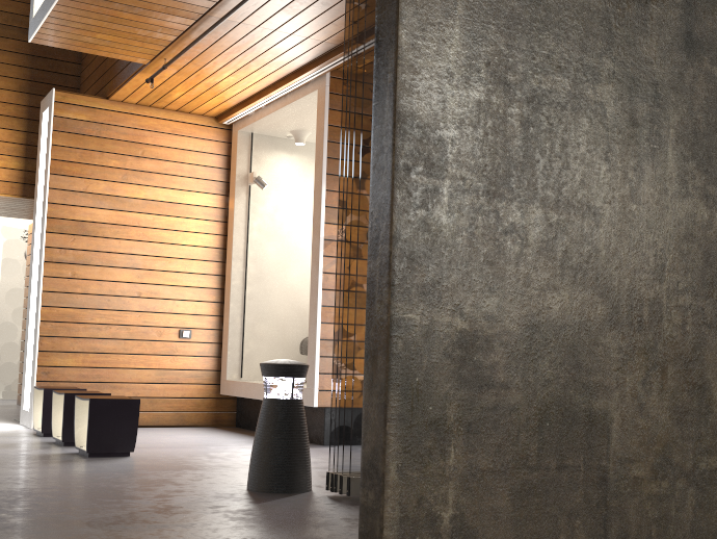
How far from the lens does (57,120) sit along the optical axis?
27.6ft

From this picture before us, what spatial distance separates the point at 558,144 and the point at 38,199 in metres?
6.55

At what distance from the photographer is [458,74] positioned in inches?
120

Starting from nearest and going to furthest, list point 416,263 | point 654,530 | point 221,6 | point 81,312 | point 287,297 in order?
point 416,263 → point 654,530 → point 221,6 → point 81,312 → point 287,297

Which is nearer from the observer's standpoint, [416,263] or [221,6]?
[416,263]

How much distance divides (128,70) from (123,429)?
341 centimetres

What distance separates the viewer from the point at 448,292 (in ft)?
9.71

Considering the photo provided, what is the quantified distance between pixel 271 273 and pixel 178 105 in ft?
6.10

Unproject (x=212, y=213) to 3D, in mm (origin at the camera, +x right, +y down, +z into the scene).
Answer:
(-1448, -551, 9119)

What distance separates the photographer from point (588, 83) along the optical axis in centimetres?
333

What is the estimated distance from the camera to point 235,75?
25.6ft

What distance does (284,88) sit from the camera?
7919 mm

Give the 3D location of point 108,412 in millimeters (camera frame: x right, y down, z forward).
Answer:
(-1670, 955, 6135)

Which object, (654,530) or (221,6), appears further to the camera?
(221,6)

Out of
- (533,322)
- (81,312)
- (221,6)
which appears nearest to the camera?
(533,322)

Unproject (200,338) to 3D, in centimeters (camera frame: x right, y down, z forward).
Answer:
(-155, 67, 896)

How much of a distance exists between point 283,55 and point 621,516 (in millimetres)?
4968

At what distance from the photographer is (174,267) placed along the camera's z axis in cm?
888

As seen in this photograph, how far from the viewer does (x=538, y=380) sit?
312 cm

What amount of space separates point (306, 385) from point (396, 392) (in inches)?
206

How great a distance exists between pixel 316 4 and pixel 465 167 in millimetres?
3520

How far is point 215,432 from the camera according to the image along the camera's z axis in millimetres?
8417

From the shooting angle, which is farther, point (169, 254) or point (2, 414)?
point (2, 414)
